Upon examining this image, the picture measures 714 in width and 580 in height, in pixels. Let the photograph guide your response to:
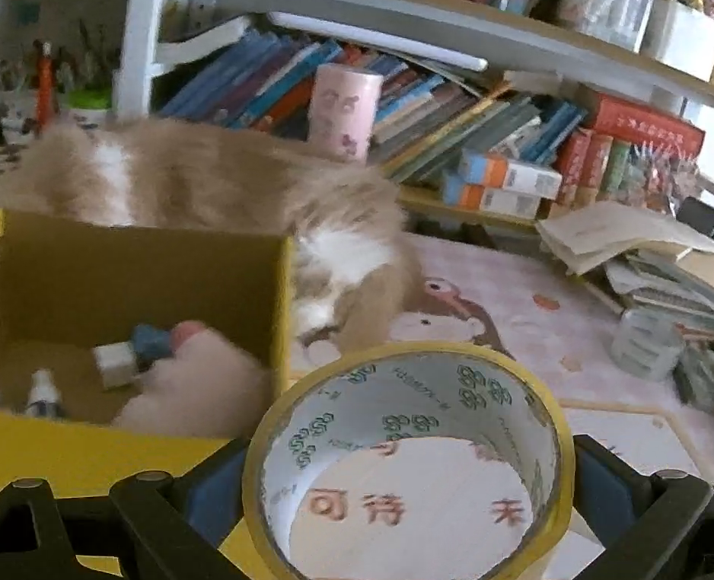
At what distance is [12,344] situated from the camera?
1.341 ft

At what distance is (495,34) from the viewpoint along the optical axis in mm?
776

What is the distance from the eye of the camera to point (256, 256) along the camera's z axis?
15.89 inches

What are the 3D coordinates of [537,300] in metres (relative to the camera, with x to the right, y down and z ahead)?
(0.218, 0.012, 0.664)

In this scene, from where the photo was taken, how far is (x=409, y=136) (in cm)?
81.1

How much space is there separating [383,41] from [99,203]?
0.456 m

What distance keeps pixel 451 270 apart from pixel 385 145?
23.9 cm

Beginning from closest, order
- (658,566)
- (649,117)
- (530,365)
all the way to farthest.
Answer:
1. (658,566)
2. (530,365)
3. (649,117)

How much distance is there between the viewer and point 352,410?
15.4 centimetres

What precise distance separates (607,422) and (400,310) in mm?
232

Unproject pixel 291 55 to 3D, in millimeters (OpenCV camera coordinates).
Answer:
(-98, -333, 761)

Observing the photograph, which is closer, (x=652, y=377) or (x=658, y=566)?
(x=658, y=566)

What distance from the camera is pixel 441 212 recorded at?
796mm

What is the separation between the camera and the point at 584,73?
870 mm

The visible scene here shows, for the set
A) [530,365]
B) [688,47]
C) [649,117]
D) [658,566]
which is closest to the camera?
[658,566]

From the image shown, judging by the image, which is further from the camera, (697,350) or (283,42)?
(283,42)

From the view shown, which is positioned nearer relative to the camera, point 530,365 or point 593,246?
point 530,365

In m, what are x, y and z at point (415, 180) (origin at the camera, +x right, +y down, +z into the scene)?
(0.087, -0.164, 0.836)

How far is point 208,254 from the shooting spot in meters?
0.400

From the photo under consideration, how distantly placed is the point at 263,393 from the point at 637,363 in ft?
1.359

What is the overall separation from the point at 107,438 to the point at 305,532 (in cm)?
15.6

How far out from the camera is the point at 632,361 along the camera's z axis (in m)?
0.548

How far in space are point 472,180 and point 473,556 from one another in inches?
22.32
